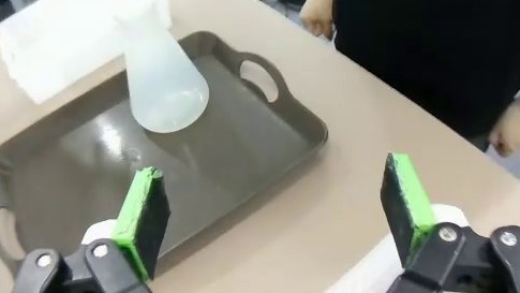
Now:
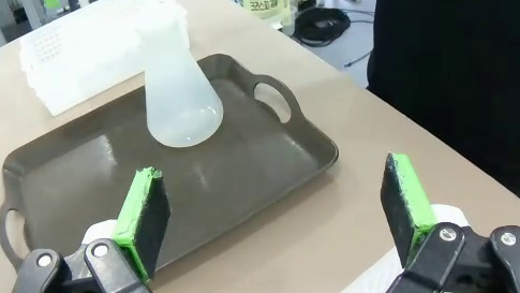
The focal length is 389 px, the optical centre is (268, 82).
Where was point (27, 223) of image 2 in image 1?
[18, 221]
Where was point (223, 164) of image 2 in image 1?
[211, 148]
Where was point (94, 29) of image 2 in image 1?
[74, 11]
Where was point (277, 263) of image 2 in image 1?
[270, 250]
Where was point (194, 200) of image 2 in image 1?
[183, 187]
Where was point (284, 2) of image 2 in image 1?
out of view
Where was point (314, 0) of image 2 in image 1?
out of view
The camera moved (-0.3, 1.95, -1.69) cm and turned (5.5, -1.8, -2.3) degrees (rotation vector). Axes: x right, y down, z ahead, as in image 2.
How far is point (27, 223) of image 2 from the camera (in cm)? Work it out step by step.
Match in image 1: (18, 221)
Lens distortion: too large to triangulate
Depth ≈ 40.2 cm
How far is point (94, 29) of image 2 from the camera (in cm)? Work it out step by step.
Match in image 1: (74, 11)
Lens distortion: too large to triangulate
Depth ≈ 72.9 cm
